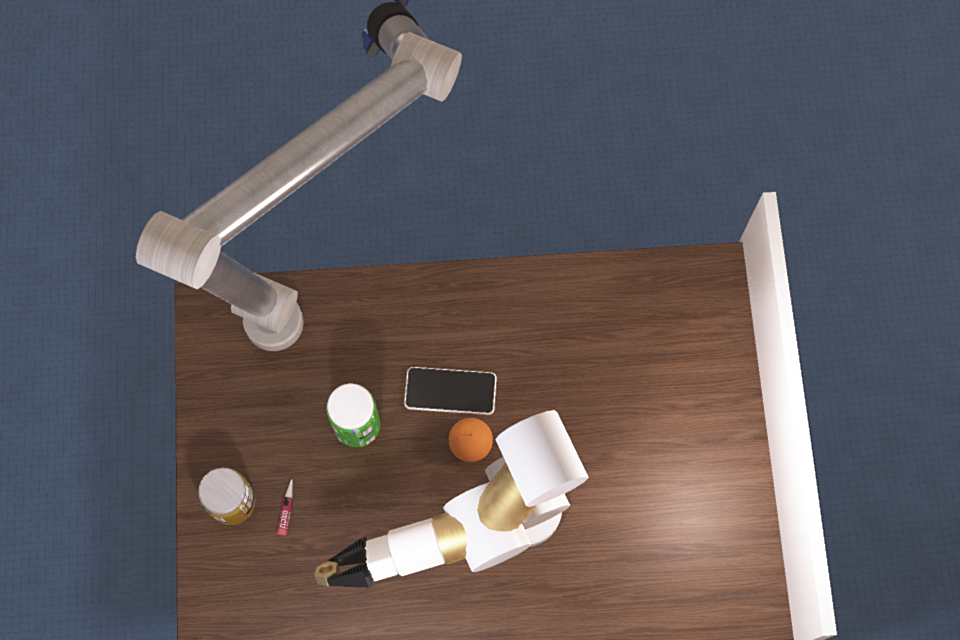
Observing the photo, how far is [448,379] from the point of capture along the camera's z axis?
238.6 cm

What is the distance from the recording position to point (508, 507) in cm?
199.3

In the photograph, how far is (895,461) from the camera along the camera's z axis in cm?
316.8

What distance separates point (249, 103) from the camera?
3421mm

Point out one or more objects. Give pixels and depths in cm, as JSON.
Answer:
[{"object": "jar", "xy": [227, 496], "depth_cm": 223.6}, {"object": "phone", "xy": [450, 390], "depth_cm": 238.1}]

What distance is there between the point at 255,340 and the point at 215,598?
418 millimetres

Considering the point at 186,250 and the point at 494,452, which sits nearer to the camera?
the point at 186,250

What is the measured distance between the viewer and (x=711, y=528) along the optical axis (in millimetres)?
2322

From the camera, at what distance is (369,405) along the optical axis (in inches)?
88.30

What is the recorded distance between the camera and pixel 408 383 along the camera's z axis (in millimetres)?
2384

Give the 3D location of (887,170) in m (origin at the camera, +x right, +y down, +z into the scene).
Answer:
(0.945, -0.347, 3.370)

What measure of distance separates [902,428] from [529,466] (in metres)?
1.525

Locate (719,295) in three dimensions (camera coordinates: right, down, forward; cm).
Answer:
(40.2, -4.1, 243.7)

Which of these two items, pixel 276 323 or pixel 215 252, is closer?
pixel 215 252

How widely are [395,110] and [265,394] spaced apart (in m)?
0.604

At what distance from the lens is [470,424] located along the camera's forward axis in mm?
2310

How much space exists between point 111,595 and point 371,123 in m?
1.530
